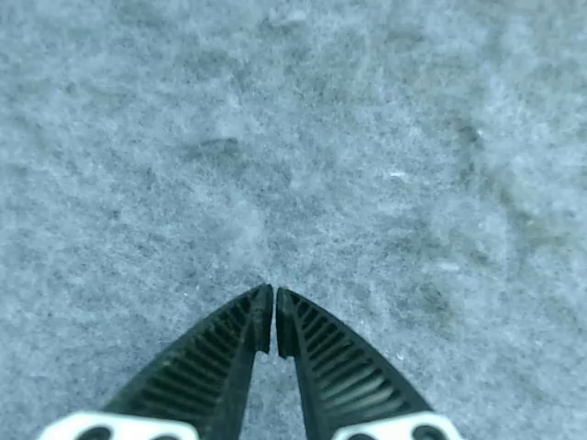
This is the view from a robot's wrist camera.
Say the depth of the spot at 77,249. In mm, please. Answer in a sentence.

Looking through the camera, the spot at 77,249 is about 137 mm away.

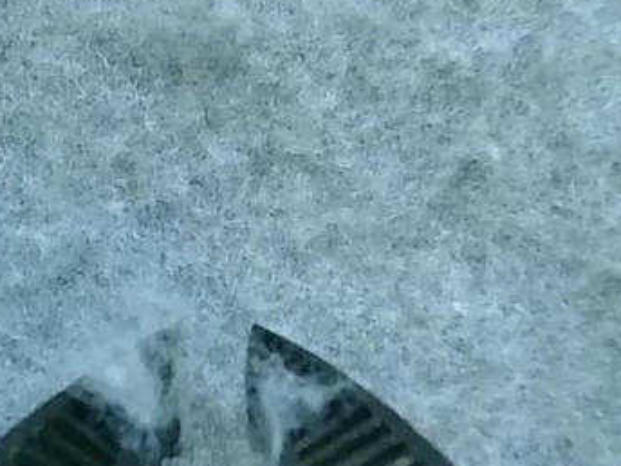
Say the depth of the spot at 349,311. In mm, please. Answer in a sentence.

Looking through the camera, the spot at 349,311 is about 135 mm away.

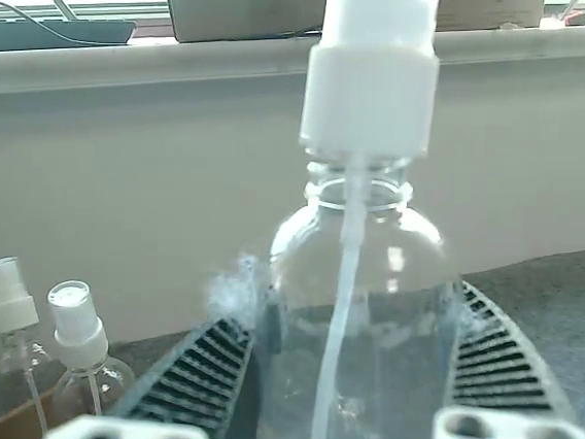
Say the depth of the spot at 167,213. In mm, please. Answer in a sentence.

Looking through the camera, the spot at 167,213 is about 436 mm away.

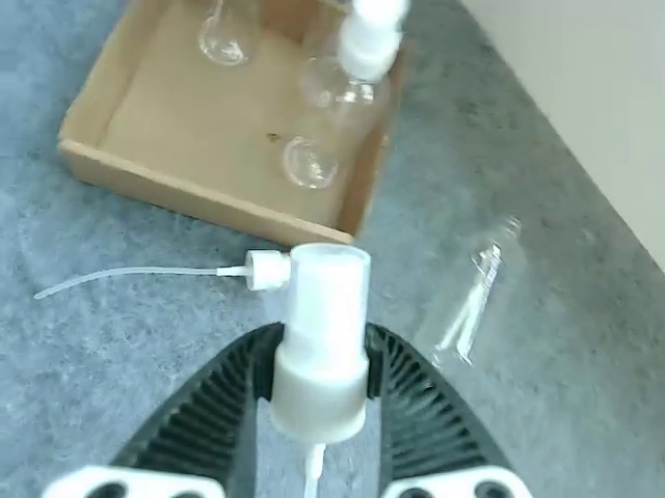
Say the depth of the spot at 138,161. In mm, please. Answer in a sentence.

Looking through the camera, the spot at 138,161 is about 268 mm away.

